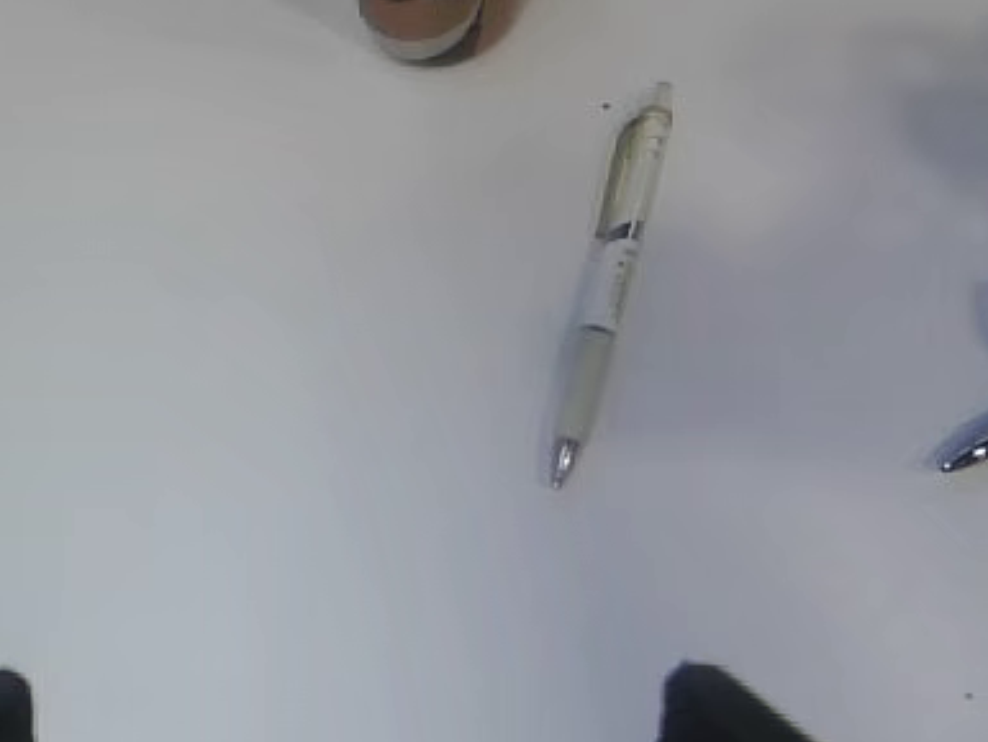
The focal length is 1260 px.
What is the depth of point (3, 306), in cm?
43.9
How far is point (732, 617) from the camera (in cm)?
39.5
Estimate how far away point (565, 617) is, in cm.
39.8
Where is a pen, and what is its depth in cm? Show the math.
Position in the image: (640, 147)
Opposite edges: (555, 489), (655, 88)
Size in pixels = √((655 - 555)² + (489 - 88)²) = 413 px
Real size ≈ 14.7 cm
Depth = focal length × real size / size in pixels = 1260 × 14.7 / 413 = 44.8 cm
